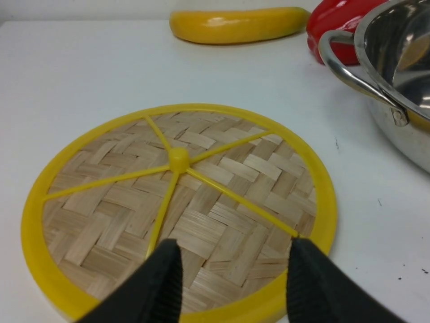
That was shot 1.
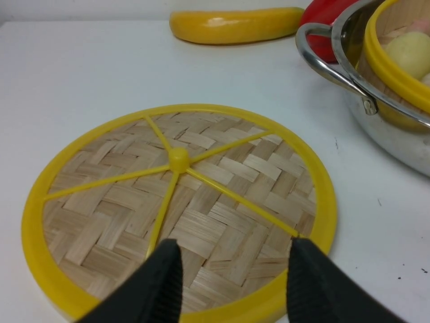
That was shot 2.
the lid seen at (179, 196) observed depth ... 27.1 centimeters
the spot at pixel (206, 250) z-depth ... 24.6 centimeters
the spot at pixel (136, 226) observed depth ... 25.9 centimeters
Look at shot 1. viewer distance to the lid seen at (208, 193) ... 27.2 centimeters
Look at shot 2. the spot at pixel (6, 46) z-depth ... 49.9 centimeters
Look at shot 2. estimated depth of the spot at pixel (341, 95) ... 40.8 centimeters
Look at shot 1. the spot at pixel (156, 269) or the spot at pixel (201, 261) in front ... the spot at pixel (156, 269)
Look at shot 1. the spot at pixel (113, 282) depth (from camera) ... 23.7 centimeters
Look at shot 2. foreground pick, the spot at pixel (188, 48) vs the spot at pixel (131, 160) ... the spot at pixel (131, 160)
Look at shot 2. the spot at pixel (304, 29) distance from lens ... 33.9 centimeters
